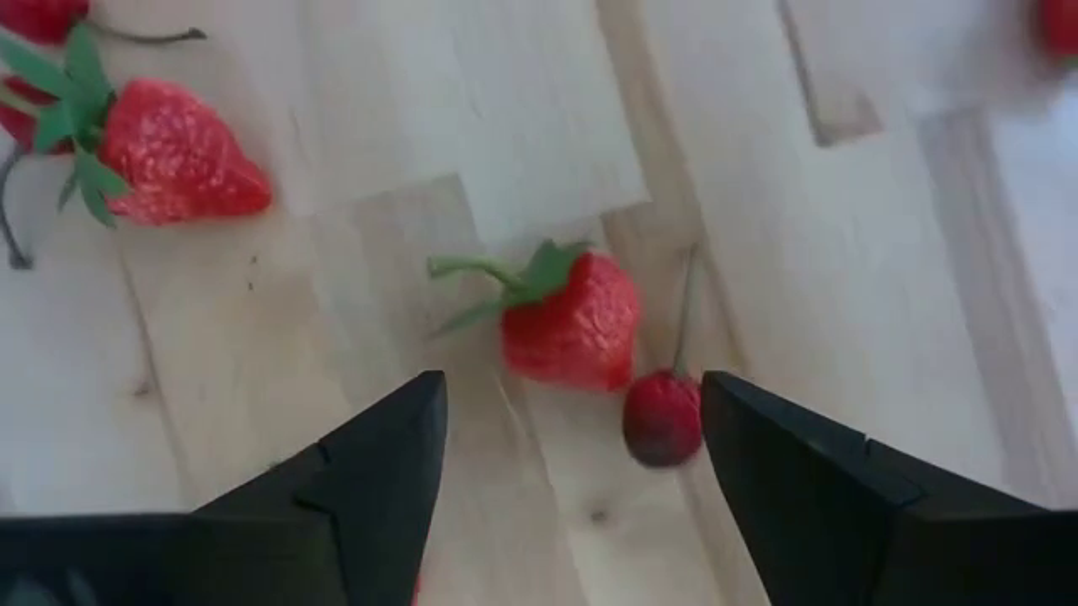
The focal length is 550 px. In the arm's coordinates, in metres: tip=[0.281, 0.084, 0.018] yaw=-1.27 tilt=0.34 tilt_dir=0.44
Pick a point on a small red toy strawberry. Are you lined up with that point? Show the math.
Small red toy strawberry: pixel (566, 305)
Going straight down, the gripper lands at: (587, 389)
Gap right in the picture ≈ -0.004 m
Gap up in the picture ≈ 0.018 m
Picture right, in the arm's axes = (cos(yaw), sin(yaw)) = (cos(-1.27), sin(-1.27)) = (0.296, -0.955)
Picture up, in the arm's axes = (-sin(yaw), cos(yaw)) = (0.955, 0.296)
Move = gap right * picture right + gap up * picture up = -0.004 * (0.296, -0.955) + 0.018 * (0.955, 0.296) = (0.016, 0.009) m
Target = tip + move = (0.281, 0.084) + (0.016, 0.009) = (0.297, 0.093) m
Length of the move = sqrt(0.016^2 + 0.009^2) = 0.018 m
Lined up (within 0.02 m)? 0.018 < 0.02, so yes
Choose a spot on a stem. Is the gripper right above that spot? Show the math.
Stem: pixel (691, 275)
Going straight down, the gripper lands at: (587, 389)
Gap right in the picture ≈ 0.027 m
Gap up in the picture ≈ 0.025 m
Picture right, in the arm's axes = (cos(yaw), sin(yaw)) = (cos(-1.27), sin(-1.27)) = (0.296, -0.955)
Picture up, in the arm's axes = (-sin(yaw), cos(yaw)) = (0.955, 0.296)
Move = gap right * picture right + gap up * picture up = 0.027 * (0.296, -0.955) + 0.025 * (0.955, 0.296) = (0.032, -0.018) m
Target = tip + move = (0.281, 0.084) + (0.032, -0.018) = (0.313, 0.066) m
Length of the move = sqrt(0.032^2 + (-0.018)^2) = 0.037 m
Lined up (within 0.02 m)? 0.037 >= 0.02, so no
